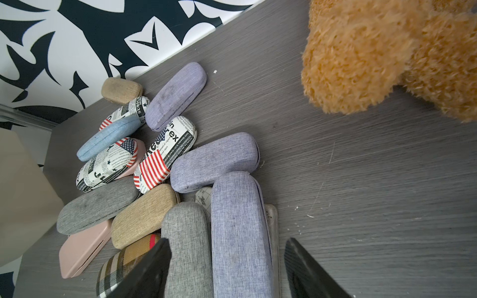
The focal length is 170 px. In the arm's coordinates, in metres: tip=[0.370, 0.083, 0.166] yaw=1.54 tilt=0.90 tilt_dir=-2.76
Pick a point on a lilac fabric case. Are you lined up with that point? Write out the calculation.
Lilac fabric case: pixel (176, 95)
Spot straight below the gripper: (279, 228)
Gap right in the picture ≈ -0.170 m
Gap up in the picture ≈ 0.216 m
Picture right, in the arm's axes = (cos(yaw), sin(yaw)) = (cos(1.54), sin(1.54)) = (0.031, 1.000)
Picture up, in the arm's axes = (-sin(yaw), cos(yaw)) = (-1.000, 0.031)
Move = gap right * picture right + gap up * picture up = -0.170 * (0.031, 1.000) + 0.216 * (-1.000, 0.031) = (-0.221, -0.163) m
New position = tip + move = (0.370, 0.083) + (-0.221, -0.163) = (0.149, -0.080) m
Length of the move = sqrt((-0.221)^2 + (-0.163)^2) = 0.275 m
Lined up (within 0.02 m)? 0.275 >= 0.02, so no
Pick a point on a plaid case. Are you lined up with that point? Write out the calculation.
Plaid case: pixel (120, 265)
Spot straight below the gripper: (279, 228)
Gap right in the picture ≈ -0.262 m
Gap up in the picture ≈ -0.062 m
Picture right, in the arm's axes = (cos(yaw), sin(yaw)) = (cos(1.54), sin(1.54)) = (0.031, 1.000)
Picture up, in the arm's axes = (-sin(yaw), cos(yaw)) = (-1.000, 0.031)
Move = gap right * picture right + gap up * picture up = -0.262 * (0.031, 1.000) + (-0.062) * (-1.000, 0.031) = (0.054, -0.264) m
New position = tip + move = (0.370, 0.083) + (0.054, -0.264) = (0.424, -0.181) m
Length of the move = sqrt(0.054^2 + (-0.264)^2) = 0.269 m
Lined up (within 0.02 m)? 0.269 >= 0.02, so no
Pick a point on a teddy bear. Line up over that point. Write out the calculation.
Teddy bear: pixel (378, 45)
Spot straight below the gripper: (279, 228)
Gap right in the picture ≈ 0.089 m
Gap up in the picture ≈ 0.098 m
Picture right, in the arm's axes = (cos(yaw), sin(yaw)) = (cos(1.54), sin(1.54)) = (0.031, 1.000)
Picture up, in the arm's axes = (-sin(yaw), cos(yaw)) = (-1.000, 0.031)
Move = gap right * picture right + gap up * picture up = 0.089 * (0.031, 1.000) + 0.098 * (-1.000, 0.031) = (-0.095, 0.092) m
New position = tip + move = (0.370, 0.083) + (-0.095, 0.092) = (0.275, 0.175) m
Length of the move = sqrt((-0.095)^2 + 0.092^2) = 0.132 m
Lined up before moving (within 0.02 m)? 0.132 >= 0.02, so no
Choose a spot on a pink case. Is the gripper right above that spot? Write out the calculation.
Pink case: pixel (83, 244)
Spot straight below the gripper: (279, 228)
Gap right in the picture ≈ -0.394 m
Gap up in the picture ≈ -0.042 m
Picture right, in the arm's axes = (cos(yaw), sin(yaw)) = (cos(1.54), sin(1.54)) = (0.031, 1.000)
Picture up, in the arm's axes = (-sin(yaw), cos(yaw)) = (-1.000, 0.031)
Move = gap right * picture right + gap up * picture up = -0.394 * (0.031, 1.000) + (-0.042) * (-1.000, 0.031) = (0.030, -0.395) m
New position = tip + move = (0.370, 0.083) + (0.030, -0.395) = (0.400, -0.312) m
Length of the move = sqrt(0.030^2 + (-0.395)^2) = 0.396 m
Lined up (within 0.02 m)? 0.396 >= 0.02, so no
